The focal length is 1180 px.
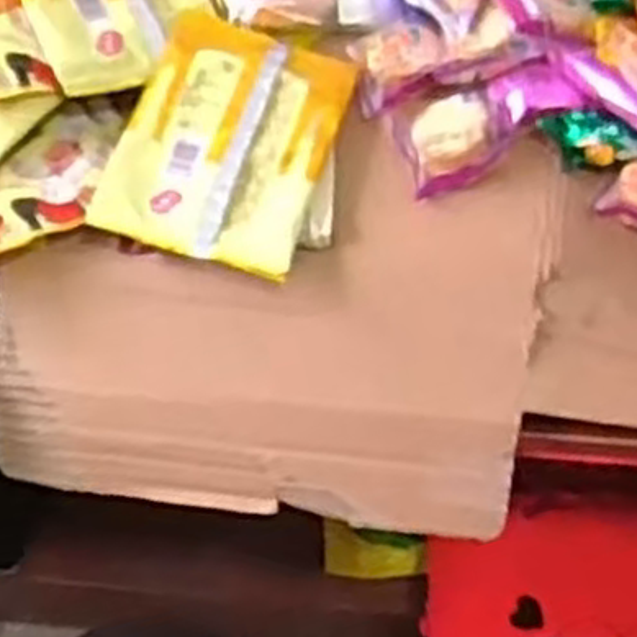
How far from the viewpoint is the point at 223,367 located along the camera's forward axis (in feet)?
1.99

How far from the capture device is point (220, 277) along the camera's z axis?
60.4 centimetres

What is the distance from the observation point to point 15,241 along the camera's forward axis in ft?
2.00

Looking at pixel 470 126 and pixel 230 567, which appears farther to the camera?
pixel 230 567

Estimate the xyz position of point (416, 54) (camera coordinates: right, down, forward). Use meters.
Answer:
(0.053, -0.140, 0.650)

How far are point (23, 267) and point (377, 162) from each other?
0.632 feet

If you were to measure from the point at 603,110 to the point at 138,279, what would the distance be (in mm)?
253

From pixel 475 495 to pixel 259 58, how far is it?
0.26 metres

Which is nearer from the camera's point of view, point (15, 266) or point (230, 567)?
point (15, 266)

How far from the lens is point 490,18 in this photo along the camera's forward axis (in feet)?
2.06

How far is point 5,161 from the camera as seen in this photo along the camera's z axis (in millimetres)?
623

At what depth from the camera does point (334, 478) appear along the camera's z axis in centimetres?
60.4

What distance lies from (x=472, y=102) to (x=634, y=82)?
8.2cm

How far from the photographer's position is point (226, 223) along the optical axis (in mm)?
598

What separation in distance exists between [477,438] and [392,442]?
4.3 centimetres

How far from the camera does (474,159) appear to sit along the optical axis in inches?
24.03

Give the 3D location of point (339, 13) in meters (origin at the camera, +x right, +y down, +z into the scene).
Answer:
(0.012, -0.173, 0.698)

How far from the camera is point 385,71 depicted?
651mm

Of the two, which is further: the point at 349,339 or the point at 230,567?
the point at 230,567

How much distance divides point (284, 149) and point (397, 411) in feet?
0.48

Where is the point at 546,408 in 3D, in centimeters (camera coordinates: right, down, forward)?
(11.3, 4.5, 58.4)
